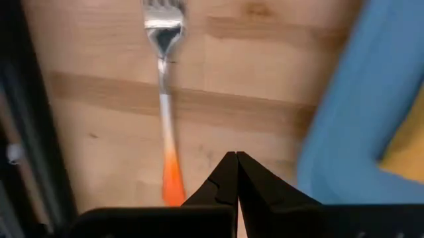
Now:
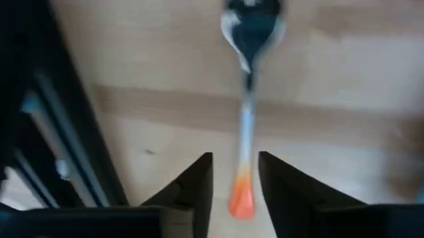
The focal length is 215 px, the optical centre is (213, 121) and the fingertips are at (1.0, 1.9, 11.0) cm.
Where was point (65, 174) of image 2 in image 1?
[13, 158]
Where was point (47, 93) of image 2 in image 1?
[10, 80]
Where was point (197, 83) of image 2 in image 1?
[128, 72]
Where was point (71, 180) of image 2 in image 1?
[18, 165]
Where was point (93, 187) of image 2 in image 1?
[38, 170]
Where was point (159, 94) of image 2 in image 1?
[101, 81]
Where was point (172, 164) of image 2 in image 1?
[112, 148]
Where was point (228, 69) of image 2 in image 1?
[149, 61]
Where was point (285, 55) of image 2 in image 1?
[189, 51]
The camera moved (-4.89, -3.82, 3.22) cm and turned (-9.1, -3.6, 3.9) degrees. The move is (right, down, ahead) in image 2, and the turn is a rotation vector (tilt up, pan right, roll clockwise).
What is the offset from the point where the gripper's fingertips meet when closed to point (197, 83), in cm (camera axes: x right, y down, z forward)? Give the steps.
Same point in image 1: (128, 72)
Lens distortion: small
Without the rotation = (128, 72) rotated by (9.1, 3.6, -3.9) degrees = (135, 42)
Parallax in x = 135 - 197 = -62 px
Pixels from centre = 135 - 213 = -78 px
Depth = (focal length × move right - pixels from centre × move ahead) / parallax = (215 × (-4.89) - (-78) × 3.22) / (-62) = (-1051.35 - (-251.16)) / (-62) = -800.19 / (-62) = 12.9 cm
Right of the camera = (x - centre x) × depth / focal length = (197 - 213) × 12.9 / 215 = -1.0 cm
Down from the camera = (y - centre y) × depth / focal length = (83 - 121) × 12.9 / 215 = -2.3 cm
Offset = (right, down, depth) - fingertips = (-1.0, -2.3, 12.9) - (1.0, 1.9, 11.0) = (-2.0, -4.2, 1.9) cm
If I closed now, would that point be between the fingertips? no
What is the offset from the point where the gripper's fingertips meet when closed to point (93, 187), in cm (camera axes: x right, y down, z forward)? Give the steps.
Same point in image 1: (38, 170)
Lens distortion: small
Without the rotation = (38, 170) rotated by (9.1, 3.6, -3.9) degrees = (66, 144)
Parallax in y = 144 - 187 = -43 px
Pixels from centre = 144 - 121 = 23 px
Depth = (focal length × move down - pixels from centre × move ahead) / parallax = (215 × (-3.82) - 23 × 3.22) / (-43) = (-821.3 - 74.06) / (-43) = -895.36 / (-43) = 20.8 cm
Right of the camera = (x - centre x) × depth / focal length = (93 - 213) × 20.8 / 215 = -11.6 cm
Down from the camera = (y - centre y) × depth / focal length = (187 - 121) × 20.8 / 215 = 6.4 cm
Offset = (right, down, depth) - fingertips = (-11.6, 6.4, 20.8) - (1.0, 1.9, 11.0) = (-12.6, 4.5, 9.8) cm
If I closed now, would that point be between the fingertips? no
